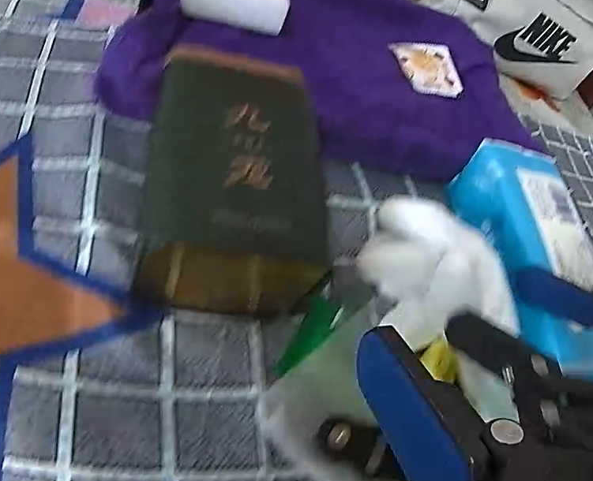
Let me know the depth of the spot at (416, 95). No need to be exact.

404 mm

From this vantage point, how far off is the spot at (193, 320)? No need to be exact.

225 mm

How far is the spot at (416, 95) from the spot at (516, 292)? No need to be exact.

203 mm

Based on this photo, what's the distance between the spot at (193, 320) and the spot at (174, 333)? No need to be exact.

12 mm

